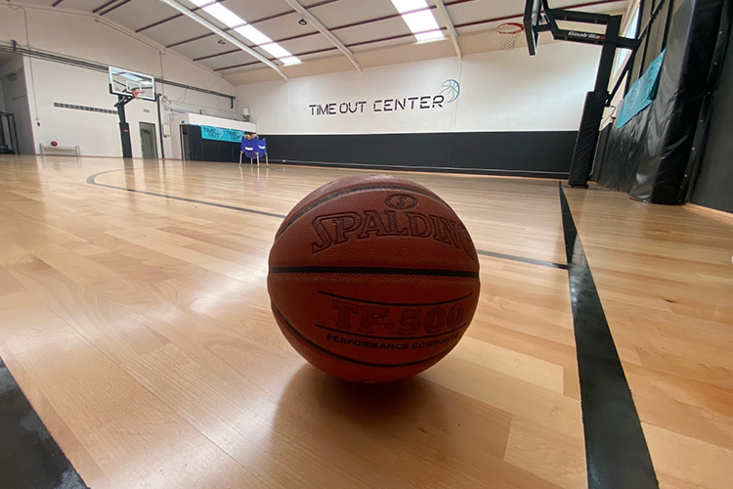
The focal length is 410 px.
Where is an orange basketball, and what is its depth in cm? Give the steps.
Location: (373, 279)
Edges: (270, 257), (477, 300)
Size in the image = sqrt((477 - 270)^2 + (300 - 257)^2) = 211 px
Physical size: about 23.8 cm
Distance from the camera = focal length * physical size / size in the image = 410 * 23.8 / 211 = 46.2 cm
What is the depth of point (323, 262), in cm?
46.3
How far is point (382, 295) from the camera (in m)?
0.456
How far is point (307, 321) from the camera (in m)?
0.467
